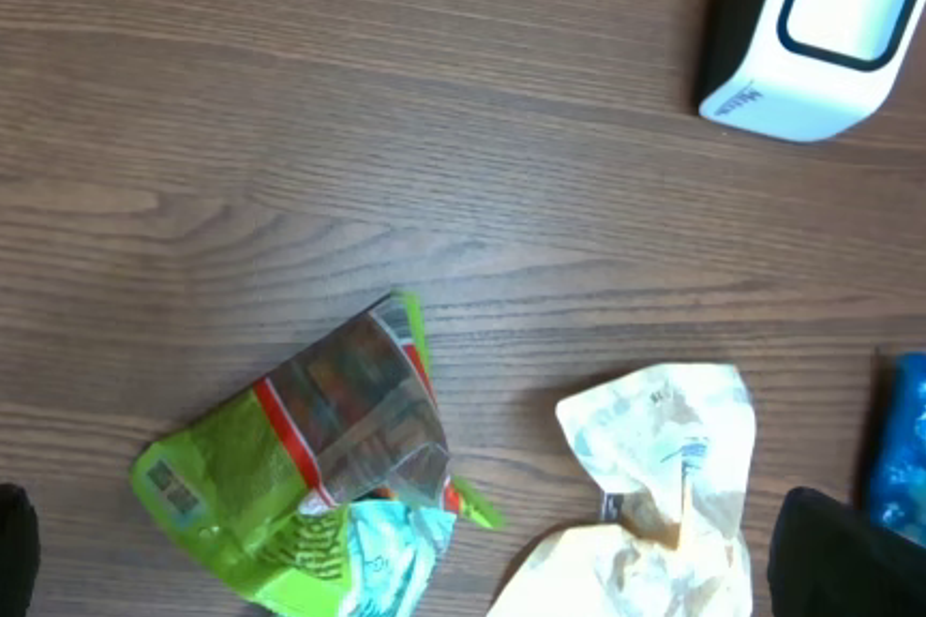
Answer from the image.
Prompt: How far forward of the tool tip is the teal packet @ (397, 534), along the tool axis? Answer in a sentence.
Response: Only counting the approach direction, the teal packet @ (397, 534) is forward of the fingertip plane by 0.181 m.

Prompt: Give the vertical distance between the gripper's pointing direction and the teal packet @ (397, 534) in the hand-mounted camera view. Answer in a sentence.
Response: The vertical component of the teal packet @ (397, 534)'s offset from the gripper axis, in the wrist image, is 0.190 m down.

